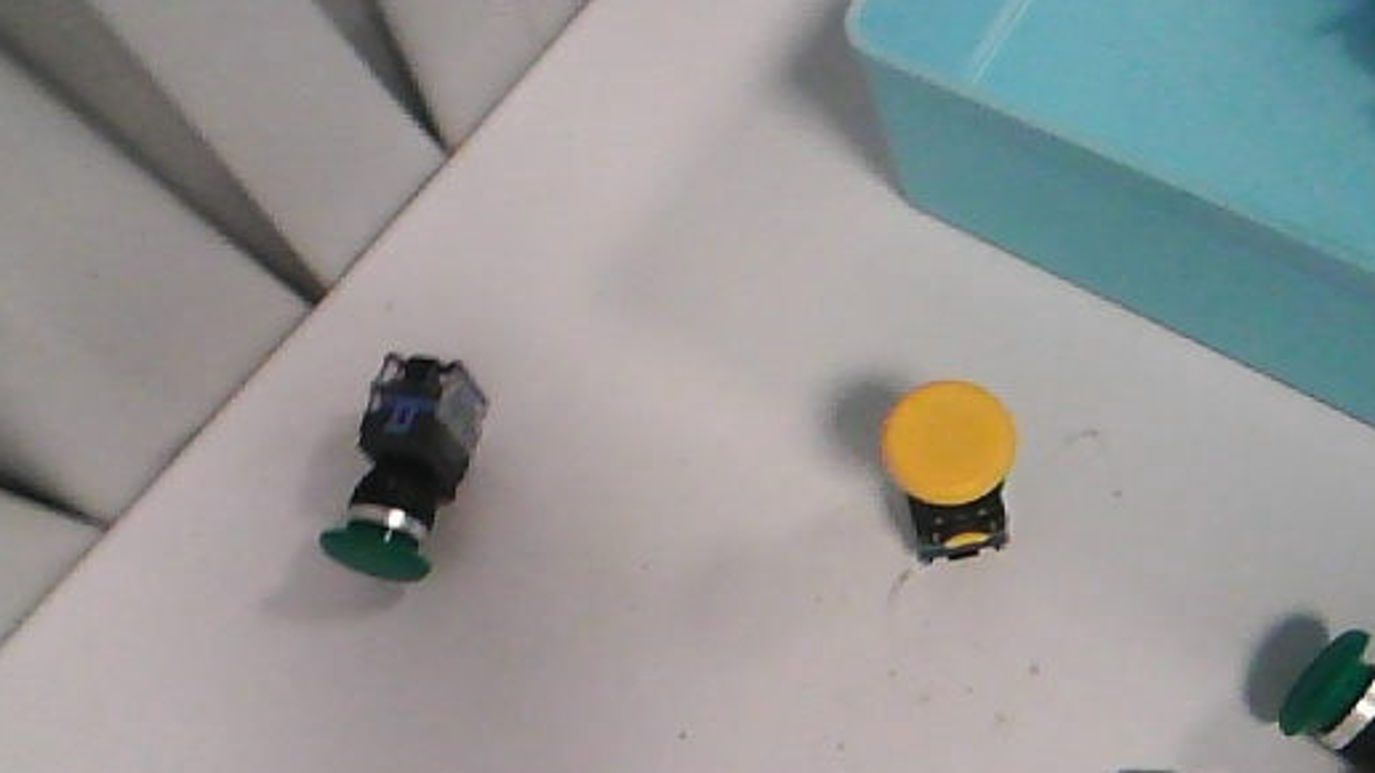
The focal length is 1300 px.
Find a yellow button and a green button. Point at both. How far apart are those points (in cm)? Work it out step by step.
Yellow button: pixel (952, 438), depth: about 38.1 cm
Green button: pixel (390, 555), depth: about 44.2 cm
Offset in the image plane: about 18.5 cm
Depth offset = 44.2 - 38.1 = 6.1 cm
Distance = sqrt(offset in the image plane^2 + depth offset^2) = sqrt(18.5^2 + 6.1^2) = 19.5 cm
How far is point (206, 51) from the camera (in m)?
0.375
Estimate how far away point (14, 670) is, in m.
0.473
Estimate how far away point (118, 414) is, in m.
0.445
